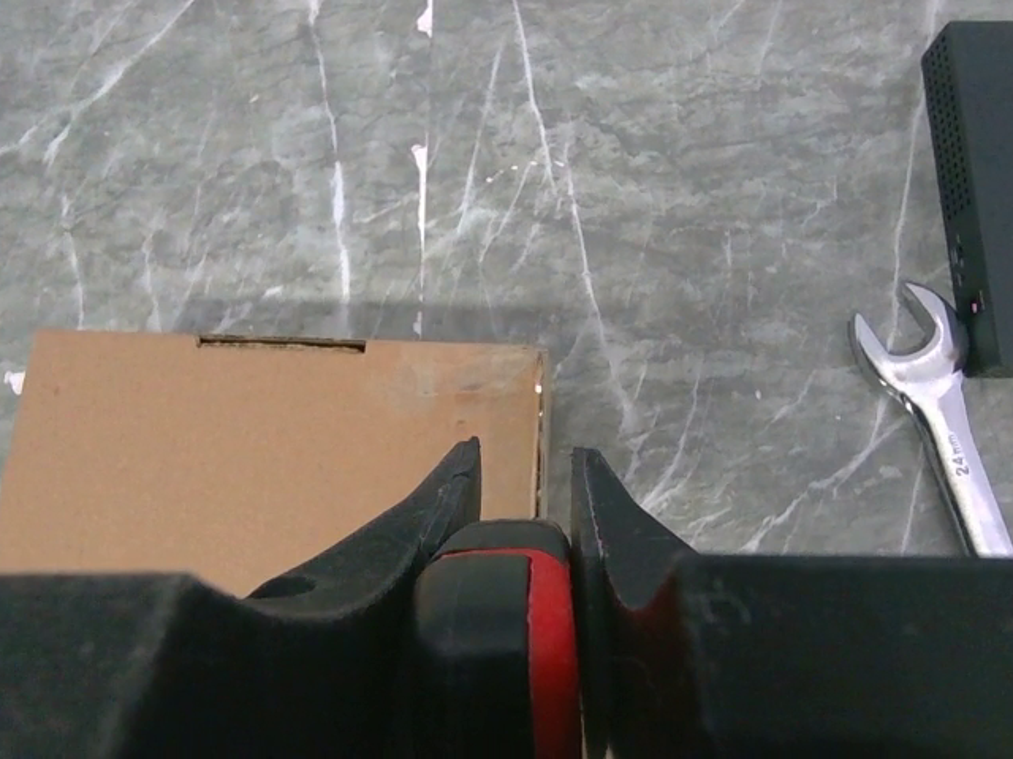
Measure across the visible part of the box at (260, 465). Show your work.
Real size ≈ 18.0 cm
Endpoints: (8, 457), (543, 474)
Apparent size = √((543 − 8)² + (474 − 457)²) = 535 px
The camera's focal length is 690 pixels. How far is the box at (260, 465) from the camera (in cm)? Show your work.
Distance from the camera = focal length × real size / apparent size = 690 × 18.0 / 535 = 23.2 cm
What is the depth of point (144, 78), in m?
0.34
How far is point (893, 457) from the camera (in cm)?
28.6
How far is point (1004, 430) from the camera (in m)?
0.29
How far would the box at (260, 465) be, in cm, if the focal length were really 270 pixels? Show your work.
Distance from the camera = focal length × real size / apparent size = 270 × 18.0 / 535 = 9.1 cm
